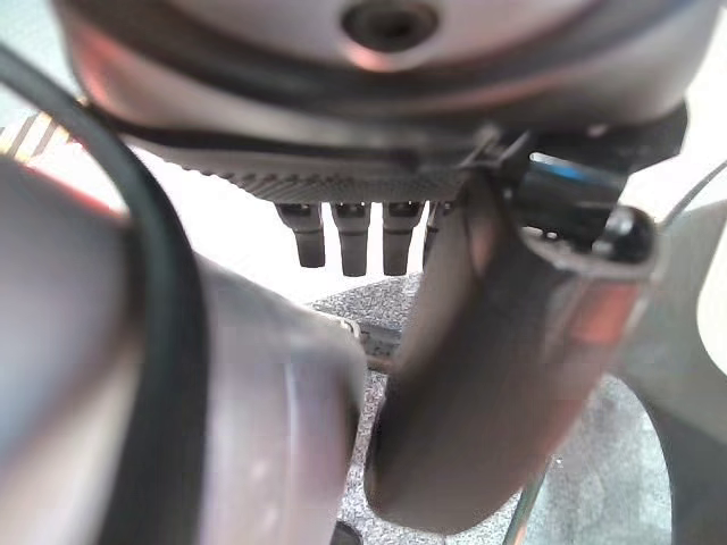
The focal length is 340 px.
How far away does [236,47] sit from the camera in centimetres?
5.0

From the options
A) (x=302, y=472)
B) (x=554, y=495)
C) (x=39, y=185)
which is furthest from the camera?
(x=554, y=495)

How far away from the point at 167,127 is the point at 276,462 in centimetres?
6.7

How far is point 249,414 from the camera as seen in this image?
64 mm

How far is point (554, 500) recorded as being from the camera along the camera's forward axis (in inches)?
23.58

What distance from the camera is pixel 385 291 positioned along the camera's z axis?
572mm

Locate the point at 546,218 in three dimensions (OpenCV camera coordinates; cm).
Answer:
(2.9, -1.2, 5.9)

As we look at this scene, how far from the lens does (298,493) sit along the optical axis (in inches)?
2.89

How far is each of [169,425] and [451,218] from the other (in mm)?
61

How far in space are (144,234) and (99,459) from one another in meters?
0.034

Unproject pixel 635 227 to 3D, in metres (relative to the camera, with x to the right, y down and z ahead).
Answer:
(0.044, -0.010, 0.059)

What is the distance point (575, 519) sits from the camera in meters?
0.577

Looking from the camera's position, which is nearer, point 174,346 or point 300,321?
point 174,346

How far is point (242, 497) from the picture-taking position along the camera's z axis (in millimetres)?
64

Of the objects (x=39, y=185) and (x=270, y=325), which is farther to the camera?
(x=270, y=325)

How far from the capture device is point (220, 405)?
0.060 m

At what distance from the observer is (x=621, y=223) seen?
59 millimetres

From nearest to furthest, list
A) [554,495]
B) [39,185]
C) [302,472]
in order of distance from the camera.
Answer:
[39,185] < [302,472] < [554,495]

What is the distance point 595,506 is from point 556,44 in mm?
727

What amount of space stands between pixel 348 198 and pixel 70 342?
0.062 m

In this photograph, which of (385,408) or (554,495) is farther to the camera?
(554,495)

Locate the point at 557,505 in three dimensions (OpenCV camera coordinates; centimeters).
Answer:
(30.8, 37.6, 59.7)

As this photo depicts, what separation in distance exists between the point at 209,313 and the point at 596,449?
69.8 centimetres
